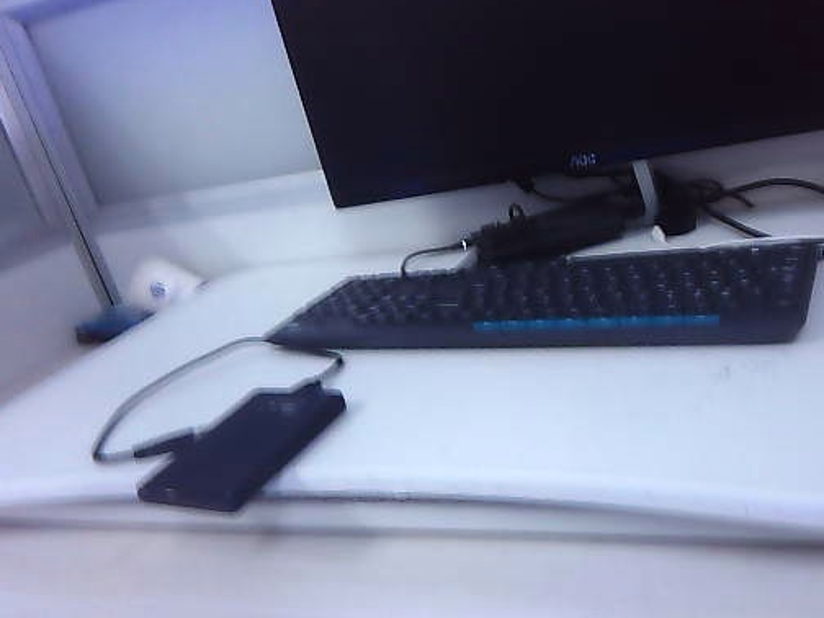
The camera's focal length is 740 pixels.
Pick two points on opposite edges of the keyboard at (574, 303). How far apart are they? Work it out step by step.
Actual size ~ 42.9 cm
Edge pixels: (287, 321), (809, 290)
Size in the image = sqrt((809 - 287)**2 + (321 - 290)**2) = 523 px
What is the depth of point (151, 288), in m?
0.94
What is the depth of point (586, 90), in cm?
64.1
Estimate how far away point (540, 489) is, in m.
0.39
